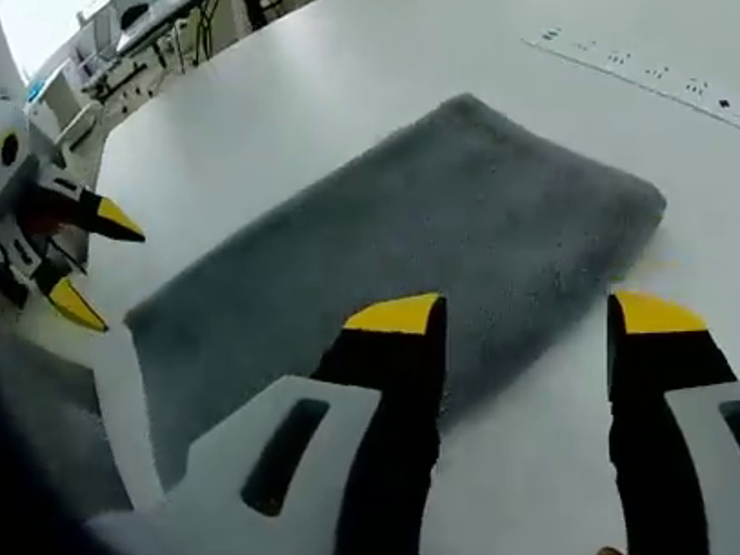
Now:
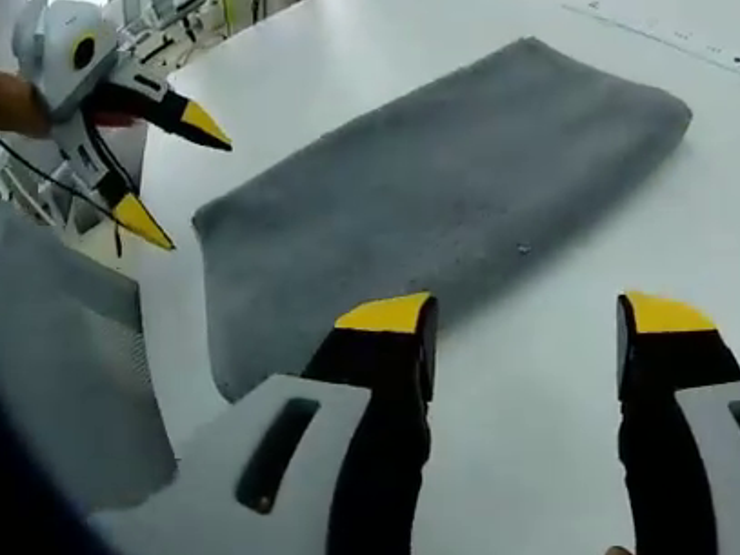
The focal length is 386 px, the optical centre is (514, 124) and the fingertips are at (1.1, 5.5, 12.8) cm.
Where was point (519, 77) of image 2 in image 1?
[451, 155]
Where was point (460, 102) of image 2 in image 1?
[384, 190]
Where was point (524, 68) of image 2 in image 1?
[458, 141]
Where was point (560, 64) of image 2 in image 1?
[502, 134]
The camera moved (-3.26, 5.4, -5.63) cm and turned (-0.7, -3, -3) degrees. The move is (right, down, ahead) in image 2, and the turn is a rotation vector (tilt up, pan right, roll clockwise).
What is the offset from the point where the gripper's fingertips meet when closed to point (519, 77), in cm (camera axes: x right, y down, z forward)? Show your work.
In image 1: (451, 155)
Lens distortion: small
With the camera's turn undone = (451, 155) rotated by (0.7, 3, 3) degrees = (470, 147)
Parallax in y = 147 - 77 = 70 px
Pixels from centre = 147 - 124 = 23 px
Depth = (focal length · move down - pixels from centre · move ahead) / parallax = (386 · 5.4 - 23 · (-5.63)) / 70 = (2084.4 - (-129.49)) / 70 = 2213.89 / 70 = 31.6 cm
Right of the camera = (x - centre x) · depth / focal length = (519 - 514) · 31.6 / 386 = 0.4 cm
Down from the camera = (y - centre y) · depth / focal length = (77 - 124) · 31.6 / 386 = -3.8 cm
From the fingertips = (right, down, depth) - fingertips = (0.4, -3.8, 31.6) - (1.1, 5.5, 12.8) = (-0.7, -9.3, 18.8) cm
Between the fingers? no
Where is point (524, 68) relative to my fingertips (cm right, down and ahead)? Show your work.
In image 1: (458, 141)
Lens distortion: small
With the camera's turn undone = (458, 141) rotated by (0.7, 3, 3) degrees = (478, 134)
Parallax in y = 134 - 68 = 66 px
Pixels from centre = 134 - 124 = 10 px
Depth = (focal length · move down - pixels from centre · move ahead) / parallax = (386 · 5.4 - 10 · (-5.63)) / 66 = (2084.4 - (-56.3)) / 66 = 2140.7 / 66 = 32.4 cm
Right of the camera = (x - centre x) · depth / focal length = (524 - 514) · 32.4 / 386 = 0.8 cm
Down from the camera = (y - centre y) · depth / focal length = (68 - 124) · 32.4 / 386 = -4.7 cm
From the fingertips = (right, down, depth) - fingertips = (0.8, -4.7, 32.4) - (1.1, 5.5, 12.8) = (-0.3, -10.2, 19.6) cm
Between the fingers? no
